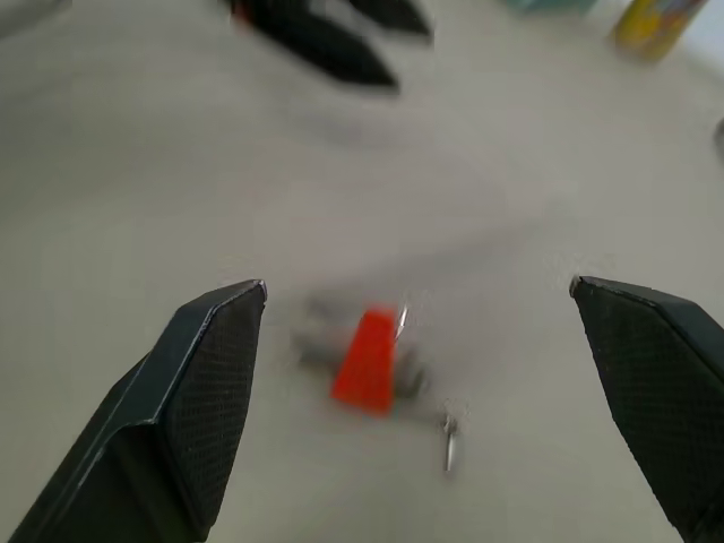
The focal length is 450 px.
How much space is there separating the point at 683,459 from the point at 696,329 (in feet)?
0.07

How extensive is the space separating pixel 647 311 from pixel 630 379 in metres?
0.01

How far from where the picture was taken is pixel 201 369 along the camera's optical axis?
0.224ft

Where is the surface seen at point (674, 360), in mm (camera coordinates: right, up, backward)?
(50, -14, -69)

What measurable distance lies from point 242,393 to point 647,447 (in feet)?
0.24

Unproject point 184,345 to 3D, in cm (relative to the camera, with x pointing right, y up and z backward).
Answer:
(-2.6, -1.1, -6.8)

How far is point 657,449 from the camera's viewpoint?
0.07 metres

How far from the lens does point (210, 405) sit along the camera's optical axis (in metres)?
0.07

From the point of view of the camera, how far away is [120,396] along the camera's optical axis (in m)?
0.06

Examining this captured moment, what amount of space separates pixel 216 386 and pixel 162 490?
1.7 cm

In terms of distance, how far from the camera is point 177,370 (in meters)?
0.06

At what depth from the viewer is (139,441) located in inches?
2.25

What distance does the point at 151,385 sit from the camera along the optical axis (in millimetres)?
62

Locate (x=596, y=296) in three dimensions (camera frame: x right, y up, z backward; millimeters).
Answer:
(51, -6, -94)

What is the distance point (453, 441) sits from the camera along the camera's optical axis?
0.20 metres

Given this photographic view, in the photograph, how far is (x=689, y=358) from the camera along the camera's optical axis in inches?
2.58
